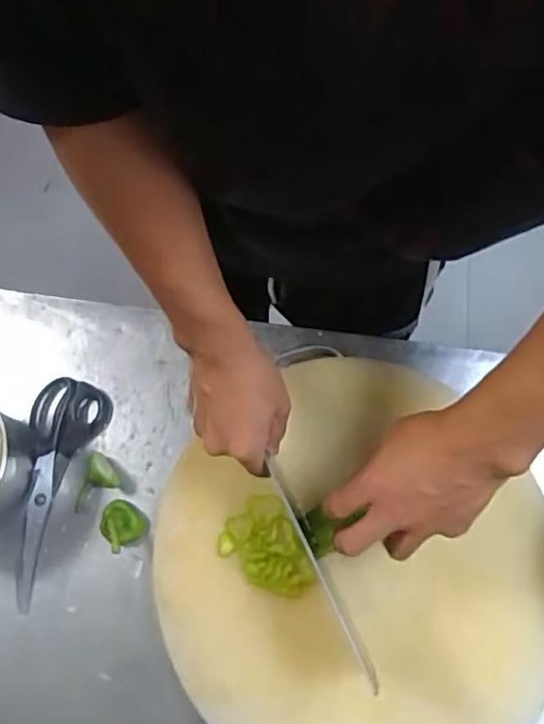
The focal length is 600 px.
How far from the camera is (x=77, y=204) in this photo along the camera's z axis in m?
2.407

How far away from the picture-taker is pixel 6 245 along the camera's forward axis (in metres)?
2.161

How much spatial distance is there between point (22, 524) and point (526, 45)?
0.614 meters

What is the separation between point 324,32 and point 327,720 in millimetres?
543

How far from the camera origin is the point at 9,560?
633 mm

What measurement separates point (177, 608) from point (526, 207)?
455mm

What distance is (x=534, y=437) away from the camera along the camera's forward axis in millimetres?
412

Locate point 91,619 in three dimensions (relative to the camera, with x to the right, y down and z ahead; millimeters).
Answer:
(-179, 248, 625)

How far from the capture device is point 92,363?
2.288 feet

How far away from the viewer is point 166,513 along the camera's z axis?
0.616 meters

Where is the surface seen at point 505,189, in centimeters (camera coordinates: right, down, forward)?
(13.6, -10.2, 34.9)

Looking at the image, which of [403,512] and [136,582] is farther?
[136,582]

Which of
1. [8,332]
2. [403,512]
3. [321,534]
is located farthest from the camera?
[8,332]

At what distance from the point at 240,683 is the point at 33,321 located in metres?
0.440

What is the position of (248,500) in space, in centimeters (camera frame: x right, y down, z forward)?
(-2.5, 13.0, 60.9)

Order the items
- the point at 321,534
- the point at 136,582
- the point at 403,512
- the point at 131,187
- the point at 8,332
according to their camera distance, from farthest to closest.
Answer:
the point at 8,332, the point at 136,582, the point at 321,534, the point at 403,512, the point at 131,187

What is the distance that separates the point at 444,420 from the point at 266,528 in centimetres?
22.3

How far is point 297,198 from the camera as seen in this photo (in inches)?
16.42

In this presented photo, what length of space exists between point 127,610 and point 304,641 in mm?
179

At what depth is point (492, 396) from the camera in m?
0.425

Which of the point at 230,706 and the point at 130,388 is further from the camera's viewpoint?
the point at 130,388

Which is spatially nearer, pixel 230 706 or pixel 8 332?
pixel 230 706

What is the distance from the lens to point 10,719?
1.945ft
